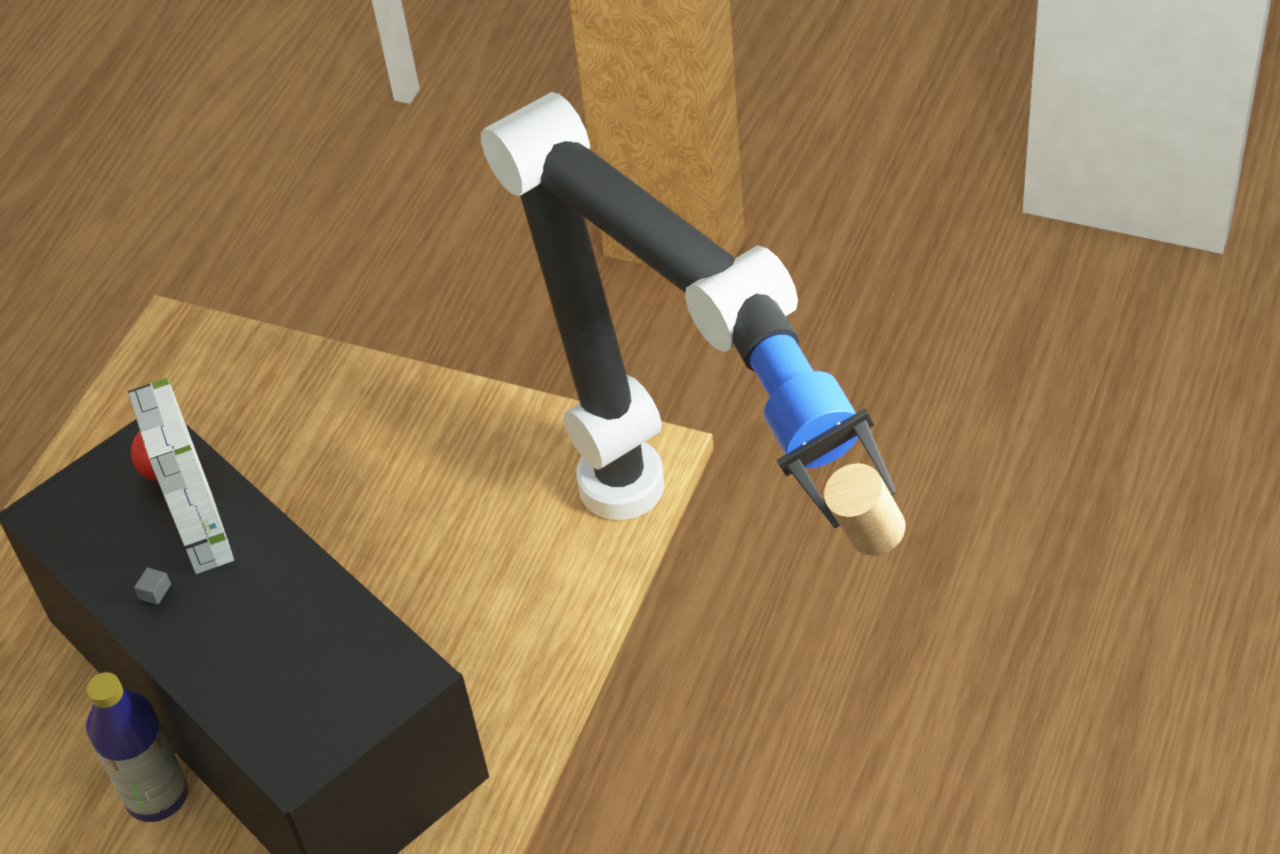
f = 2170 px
Q: What depth does the camera see the box at pixel 180,475 at?
(A) 197 cm (B) 70 cm (C) 117 cm
A: A
Q: Report the depth value at the bottle at pixel 134,750.
(A) 1209 cm (B) 202 cm (C) 367 cm (D) 666 cm
A: B
Q: The block at pixel 152,586 — depth?
(A) 522 cm (B) 327 cm (C) 833 cm (D) 205 cm
A: D
Q: Could you estimate how far the cylinder at pixel 864,509 is from the camera?
(A) 178 cm (B) 260 cm (C) 83 cm (D) 121 cm
A: A
